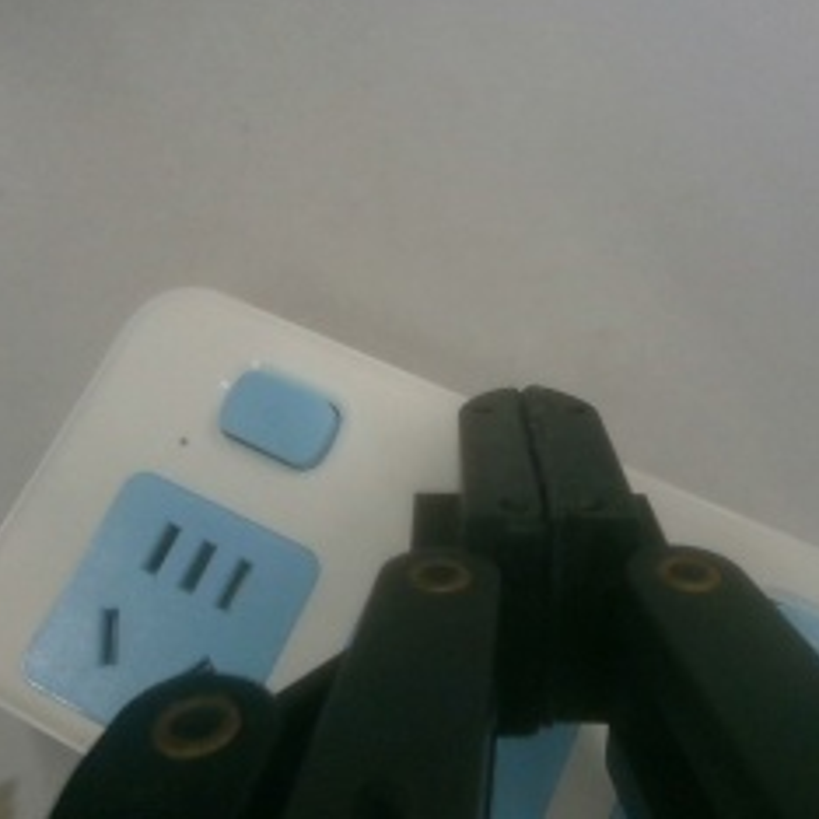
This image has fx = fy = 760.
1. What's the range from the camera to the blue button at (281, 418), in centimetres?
I'd estimate 11.9 cm.
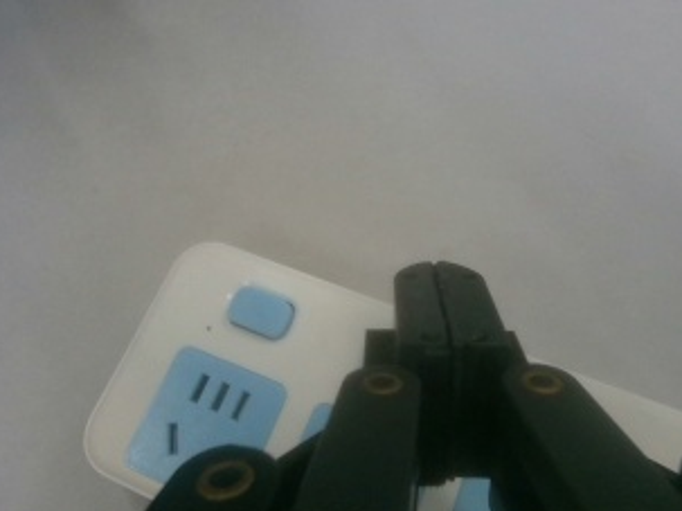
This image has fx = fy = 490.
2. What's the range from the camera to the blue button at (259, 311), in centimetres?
I'd estimate 13.8 cm.
